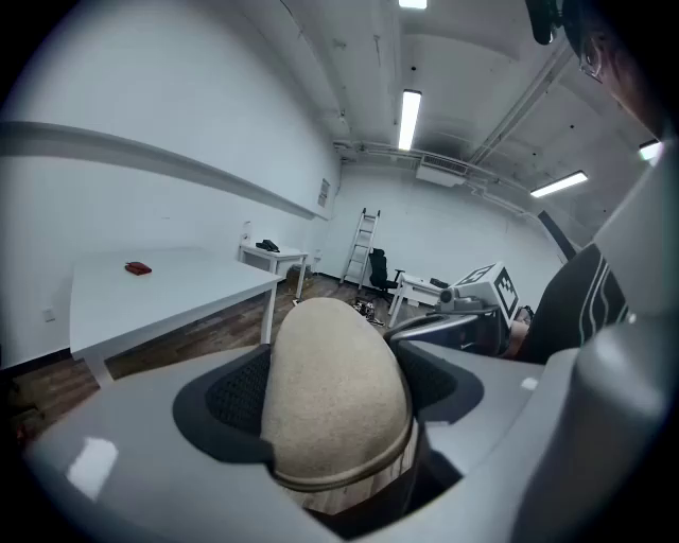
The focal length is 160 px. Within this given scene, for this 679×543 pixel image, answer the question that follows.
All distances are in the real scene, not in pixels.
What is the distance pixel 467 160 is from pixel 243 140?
3.791 meters

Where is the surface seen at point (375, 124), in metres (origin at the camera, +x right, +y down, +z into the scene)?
(0.604, -2.483, 2.130)

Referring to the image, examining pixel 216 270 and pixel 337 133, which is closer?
pixel 216 270

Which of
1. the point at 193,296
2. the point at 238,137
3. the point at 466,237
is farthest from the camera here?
the point at 466,237

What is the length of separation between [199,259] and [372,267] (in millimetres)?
2855

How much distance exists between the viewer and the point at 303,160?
2.128 meters

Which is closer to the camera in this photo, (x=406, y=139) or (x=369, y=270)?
(x=406, y=139)

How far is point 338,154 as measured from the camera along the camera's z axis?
318.1 centimetres

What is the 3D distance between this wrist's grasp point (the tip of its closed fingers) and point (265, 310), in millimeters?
996

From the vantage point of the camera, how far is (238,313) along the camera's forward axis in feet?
5.252

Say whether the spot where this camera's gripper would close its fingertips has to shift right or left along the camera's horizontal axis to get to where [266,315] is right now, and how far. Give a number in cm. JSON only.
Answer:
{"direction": "left", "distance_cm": 47.7}

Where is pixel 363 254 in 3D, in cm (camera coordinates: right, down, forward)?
(55.0, -37.7, 364.4)

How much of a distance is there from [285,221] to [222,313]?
5.351 feet

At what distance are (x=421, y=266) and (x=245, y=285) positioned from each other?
139.56 inches

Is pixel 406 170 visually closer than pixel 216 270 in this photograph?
No

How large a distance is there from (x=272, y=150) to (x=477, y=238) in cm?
430.9

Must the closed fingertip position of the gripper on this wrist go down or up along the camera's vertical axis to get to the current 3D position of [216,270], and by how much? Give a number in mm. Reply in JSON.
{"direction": "up", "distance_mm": 50}

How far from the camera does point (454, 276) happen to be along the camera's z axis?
3.222 metres

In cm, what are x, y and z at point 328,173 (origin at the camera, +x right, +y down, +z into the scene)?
(-22.9, -200.5, 300.5)

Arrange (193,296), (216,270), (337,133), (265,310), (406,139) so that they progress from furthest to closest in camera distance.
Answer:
(337,133)
(406,139)
(265,310)
(216,270)
(193,296)

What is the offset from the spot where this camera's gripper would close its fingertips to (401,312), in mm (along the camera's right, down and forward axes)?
(1136, 724, 2683)

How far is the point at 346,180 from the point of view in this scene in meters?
3.614

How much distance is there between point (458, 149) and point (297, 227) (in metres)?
3.414

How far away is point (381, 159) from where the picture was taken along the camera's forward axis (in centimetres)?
326.7

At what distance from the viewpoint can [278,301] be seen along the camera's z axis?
7.048 ft

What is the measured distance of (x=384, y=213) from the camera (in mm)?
3480

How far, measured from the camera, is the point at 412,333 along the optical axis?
5.43 inches
